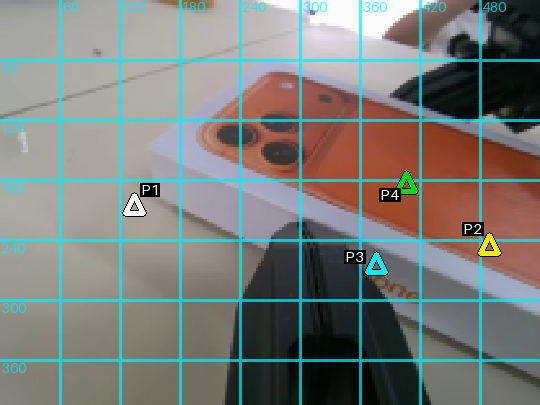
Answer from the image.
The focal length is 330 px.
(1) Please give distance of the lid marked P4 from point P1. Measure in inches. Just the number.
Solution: 4.2
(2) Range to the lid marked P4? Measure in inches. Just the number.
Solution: 4.6
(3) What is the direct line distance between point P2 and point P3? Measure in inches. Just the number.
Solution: 1.4
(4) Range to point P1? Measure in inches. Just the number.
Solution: 5.5
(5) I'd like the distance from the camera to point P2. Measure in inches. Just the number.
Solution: 4.0
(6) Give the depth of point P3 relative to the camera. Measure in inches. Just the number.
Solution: 4.0
